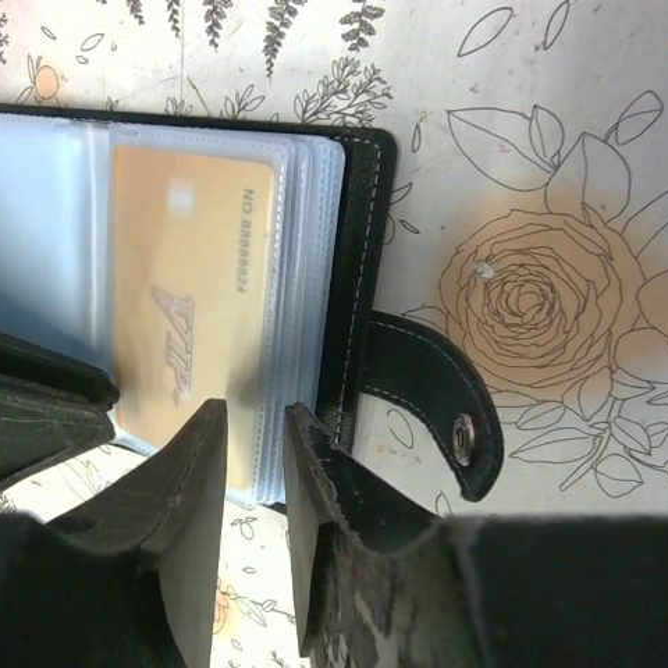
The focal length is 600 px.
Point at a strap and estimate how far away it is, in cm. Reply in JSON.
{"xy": [418, 372], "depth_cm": 14.3}
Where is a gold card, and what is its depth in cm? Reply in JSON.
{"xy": [192, 201], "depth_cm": 14.8}
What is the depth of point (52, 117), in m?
0.171
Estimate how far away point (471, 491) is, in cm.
13.8
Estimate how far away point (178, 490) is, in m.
0.088
